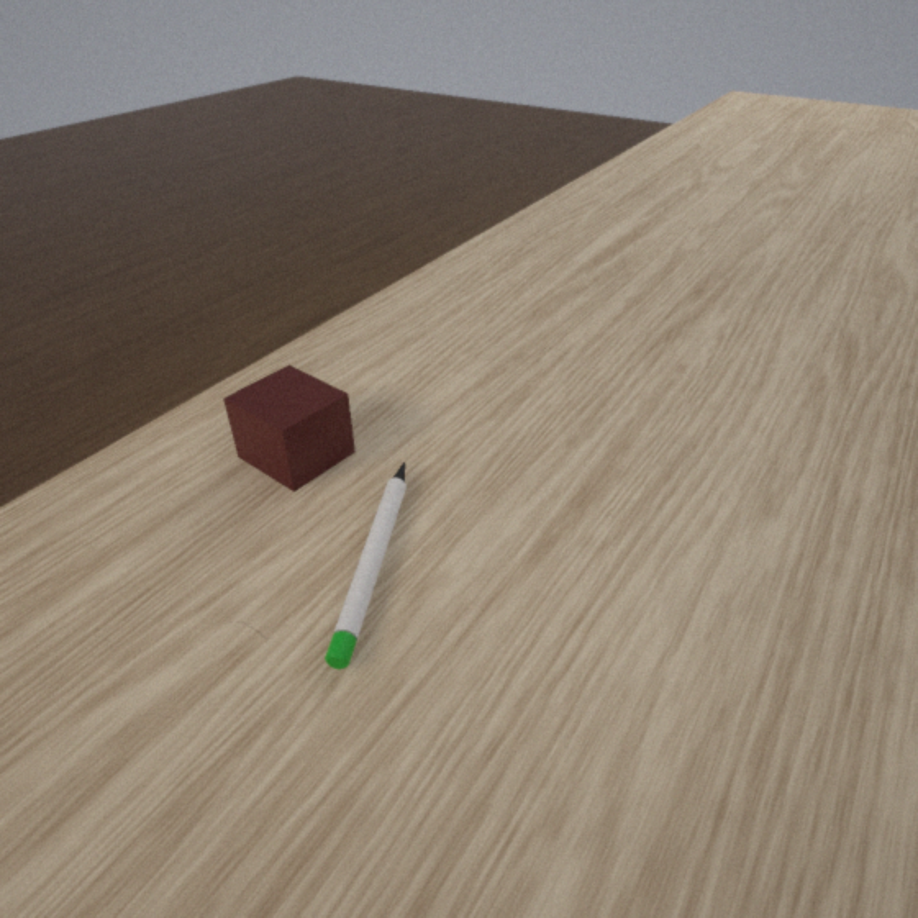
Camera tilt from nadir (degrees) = 52
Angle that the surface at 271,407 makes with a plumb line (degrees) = 90
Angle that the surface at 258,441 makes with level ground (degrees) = 90
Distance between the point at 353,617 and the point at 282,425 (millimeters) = 90
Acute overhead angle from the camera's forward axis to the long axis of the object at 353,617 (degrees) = 9
